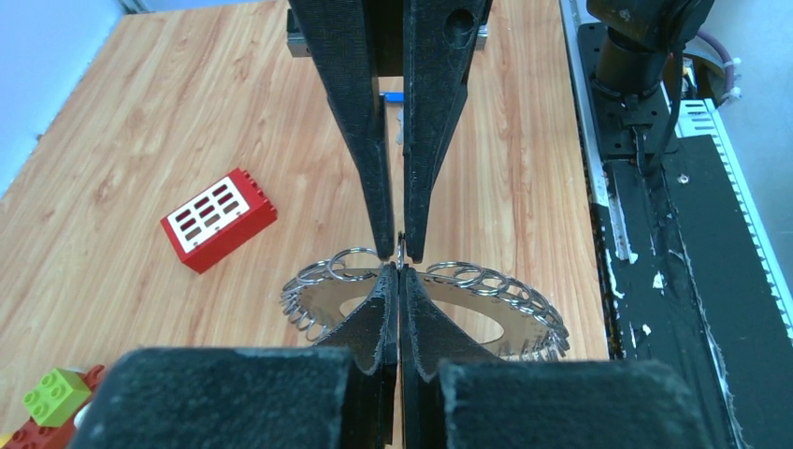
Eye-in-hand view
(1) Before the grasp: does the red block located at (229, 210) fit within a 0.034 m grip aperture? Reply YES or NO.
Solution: NO
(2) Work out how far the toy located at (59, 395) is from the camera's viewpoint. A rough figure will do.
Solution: 0.32 m
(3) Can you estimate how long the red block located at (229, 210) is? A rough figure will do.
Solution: 0.10 m
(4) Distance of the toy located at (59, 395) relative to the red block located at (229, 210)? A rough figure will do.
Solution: 0.20 m
